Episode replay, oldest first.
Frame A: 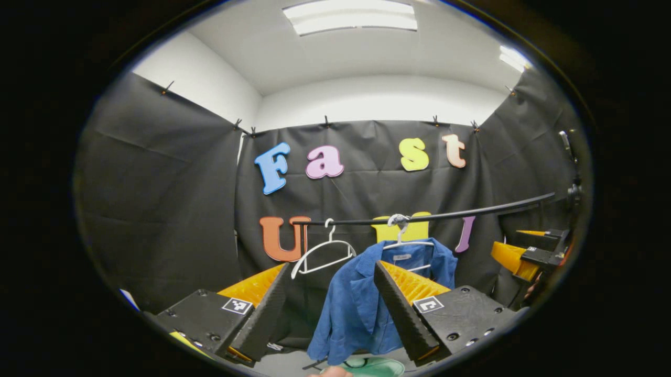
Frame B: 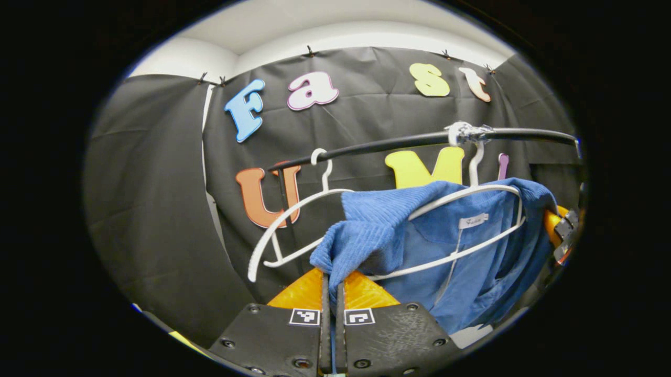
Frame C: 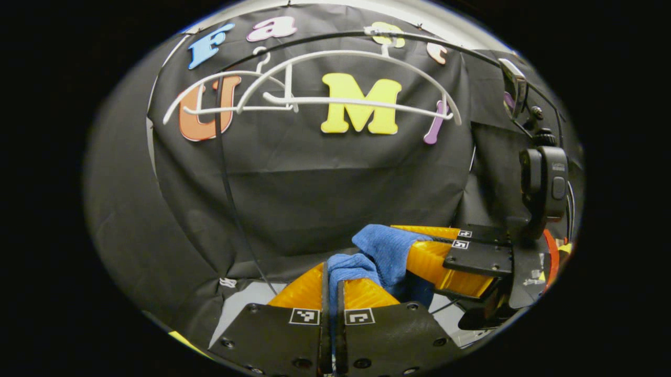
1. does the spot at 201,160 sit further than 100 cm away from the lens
No.
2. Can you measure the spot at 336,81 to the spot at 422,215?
84.7 cm.
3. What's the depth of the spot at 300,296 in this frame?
8.2 cm.
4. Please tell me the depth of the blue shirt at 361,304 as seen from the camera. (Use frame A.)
30.6 cm.
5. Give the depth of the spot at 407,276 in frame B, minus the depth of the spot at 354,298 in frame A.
-14.7 cm.
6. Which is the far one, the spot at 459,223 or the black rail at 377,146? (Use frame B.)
The black rail at 377,146.
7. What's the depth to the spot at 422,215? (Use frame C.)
83.1 cm.
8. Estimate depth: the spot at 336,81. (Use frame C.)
48.1 cm.
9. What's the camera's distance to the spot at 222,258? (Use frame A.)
64.6 cm.
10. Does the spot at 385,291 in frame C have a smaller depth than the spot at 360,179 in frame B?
Yes.
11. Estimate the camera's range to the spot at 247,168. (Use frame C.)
55.8 cm.
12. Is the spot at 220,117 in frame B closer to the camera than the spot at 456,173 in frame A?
Yes.
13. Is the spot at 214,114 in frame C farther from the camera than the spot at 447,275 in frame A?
Yes.
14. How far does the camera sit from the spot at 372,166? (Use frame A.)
87.2 cm.
